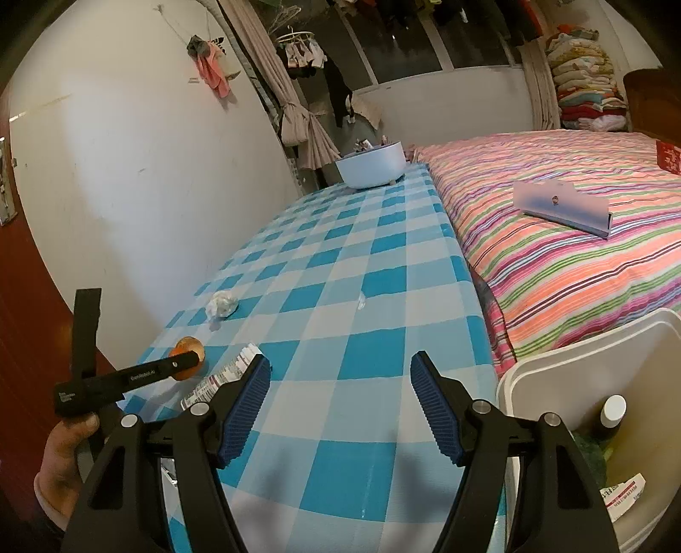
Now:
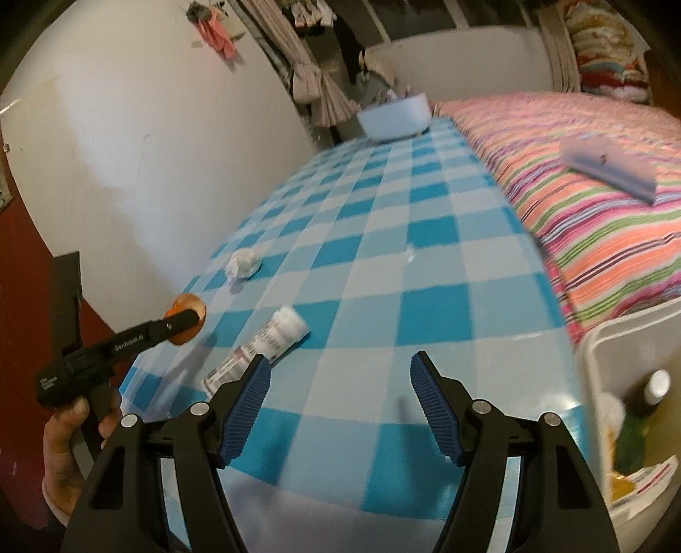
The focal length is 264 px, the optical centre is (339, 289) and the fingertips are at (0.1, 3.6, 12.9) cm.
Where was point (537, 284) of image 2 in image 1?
[468, 327]
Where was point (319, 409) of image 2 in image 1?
[276, 429]
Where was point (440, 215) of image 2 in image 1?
[394, 266]
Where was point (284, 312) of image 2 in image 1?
[251, 348]
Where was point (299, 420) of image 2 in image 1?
[258, 436]
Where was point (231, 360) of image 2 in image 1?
[206, 385]
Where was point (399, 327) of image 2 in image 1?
[342, 365]
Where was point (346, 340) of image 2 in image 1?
[301, 373]
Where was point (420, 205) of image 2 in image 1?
[379, 255]
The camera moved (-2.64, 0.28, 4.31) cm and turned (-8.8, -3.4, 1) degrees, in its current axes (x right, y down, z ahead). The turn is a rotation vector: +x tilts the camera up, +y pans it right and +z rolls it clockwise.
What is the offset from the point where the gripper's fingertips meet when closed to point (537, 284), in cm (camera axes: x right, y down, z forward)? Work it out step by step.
Match in image 1: (468, 327)
Lens distortion: too large to triangulate
Estimated depth ~ 15.9 cm
Right of the camera ~ 15.2 cm
Down from the camera ~ -0.4 cm
From the fingertips = (right, down, depth) - fingertips = (15.2, -0.4, 15.9) - (0.1, 3.6, 12.9) = (15.1, -4.0, 3.0) cm
Between the fingers? no
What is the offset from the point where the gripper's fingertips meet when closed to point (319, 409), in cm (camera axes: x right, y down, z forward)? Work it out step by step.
Match in image 1: (276, 429)
Lens distortion: too large to triangulate
Estimated depth ~ 16.6 cm
Right of the camera ~ -1.4 cm
Down from the camera ~ 8.2 cm
From the fingertips = (right, down, depth) - fingertips = (-1.4, 8.2, 16.6) - (0.1, 3.6, 12.9) = (-1.5, 4.6, 3.7) cm
Between the fingers? no
